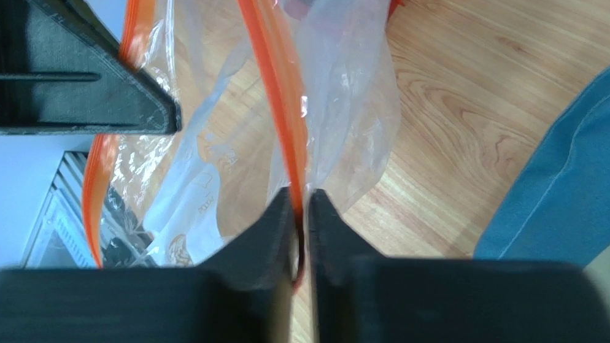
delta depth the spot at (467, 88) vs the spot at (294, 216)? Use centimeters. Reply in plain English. 23.1 centimeters.
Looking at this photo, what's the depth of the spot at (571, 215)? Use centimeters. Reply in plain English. 22.7 centimeters.
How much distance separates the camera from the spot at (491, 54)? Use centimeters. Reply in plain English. Estimated at 33.7 centimeters.
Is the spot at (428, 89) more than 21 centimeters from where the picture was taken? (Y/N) Y
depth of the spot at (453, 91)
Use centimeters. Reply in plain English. It's about 35.4 centimeters away.
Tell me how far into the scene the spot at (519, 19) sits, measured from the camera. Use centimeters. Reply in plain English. Somewhere near 32.5 centimeters.
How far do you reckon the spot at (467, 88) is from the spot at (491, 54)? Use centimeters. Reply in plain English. Looks like 3.3 centimeters.
